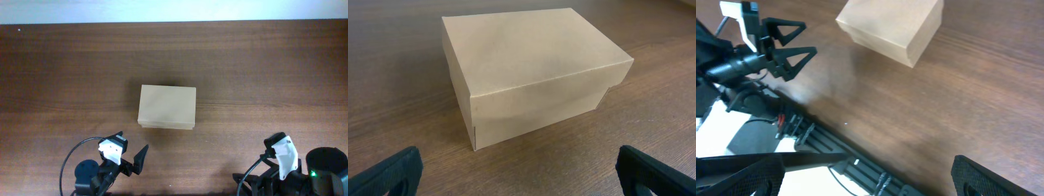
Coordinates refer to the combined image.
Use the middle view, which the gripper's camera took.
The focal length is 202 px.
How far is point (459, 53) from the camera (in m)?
0.20
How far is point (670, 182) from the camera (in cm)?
6.3
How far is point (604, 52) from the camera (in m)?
0.24
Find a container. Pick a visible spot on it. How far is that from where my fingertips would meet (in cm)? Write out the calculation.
Where the fingertips would meet: at (519, 156), depth: about 9.5 cm
Container: at (534, 66), depth: about 20.0 cm
Ahead = object depth - fingertip depth = 20.0 - 9.5 = 10.5 cm
Right of the fingertips: about 1.3 cm
Down from the fingertips: about -5.2 cm
Distance = sqrt(ahead^2 + right^2 + down^2) = sqrt(10.5^2 + 1.3^2 + (-5.2)^2) = 11.8 cm
